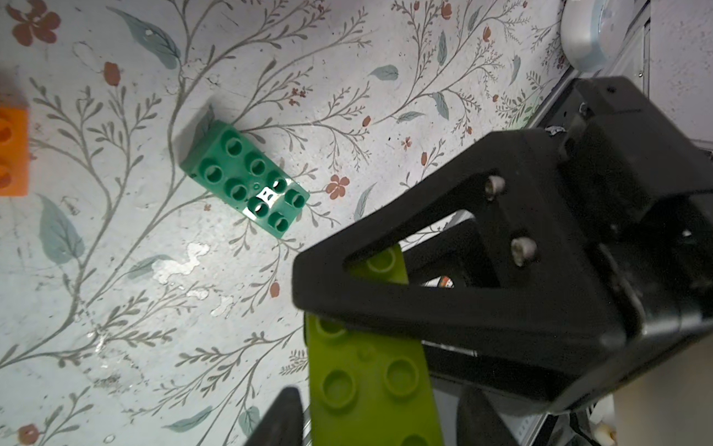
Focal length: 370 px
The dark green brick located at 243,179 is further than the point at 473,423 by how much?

12.4 cm.

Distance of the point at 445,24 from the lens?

27.5 cm.

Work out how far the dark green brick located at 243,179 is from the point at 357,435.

14.7 cm.

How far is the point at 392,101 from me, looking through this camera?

26.6 cm.

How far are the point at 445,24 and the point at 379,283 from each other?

24.7 cm.

